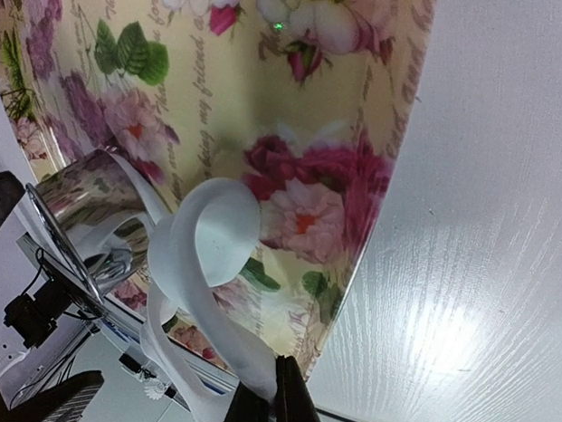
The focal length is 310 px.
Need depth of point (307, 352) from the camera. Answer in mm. 131 mm
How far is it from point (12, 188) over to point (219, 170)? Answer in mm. 109 mm
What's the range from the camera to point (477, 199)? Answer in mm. 62 mm
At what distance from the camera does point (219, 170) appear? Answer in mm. 93 mm
